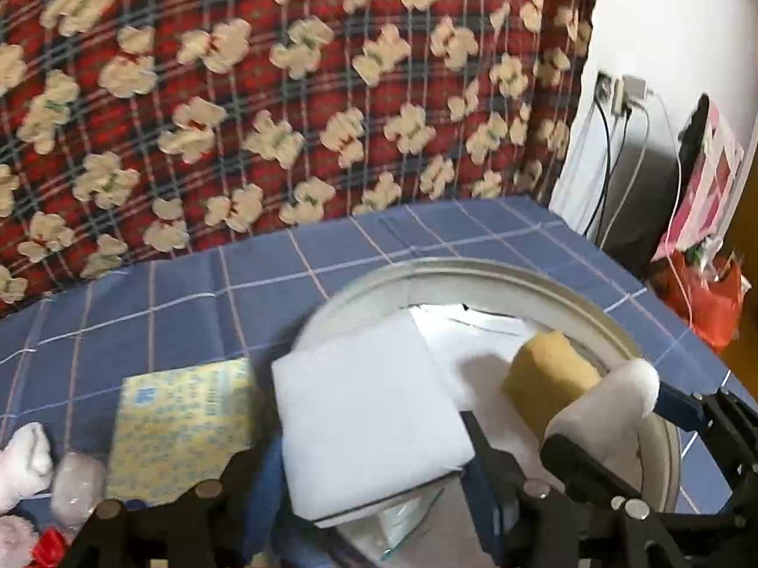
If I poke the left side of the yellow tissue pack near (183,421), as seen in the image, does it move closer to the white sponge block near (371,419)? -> yes
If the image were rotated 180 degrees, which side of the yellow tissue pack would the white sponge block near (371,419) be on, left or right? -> left
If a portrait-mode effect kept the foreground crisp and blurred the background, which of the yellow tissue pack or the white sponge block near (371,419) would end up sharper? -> the white sponge block
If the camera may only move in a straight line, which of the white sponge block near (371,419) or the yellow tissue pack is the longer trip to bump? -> the yellow tissue pack
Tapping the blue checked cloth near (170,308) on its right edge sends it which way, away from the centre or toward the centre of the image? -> away from the centre
